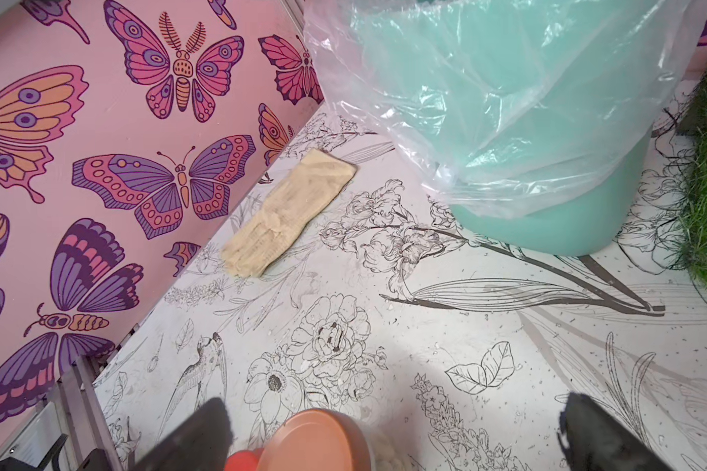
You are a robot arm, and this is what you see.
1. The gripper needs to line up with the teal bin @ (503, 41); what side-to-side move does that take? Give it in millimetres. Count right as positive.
52
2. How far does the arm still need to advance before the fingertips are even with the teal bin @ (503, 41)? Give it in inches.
5.0
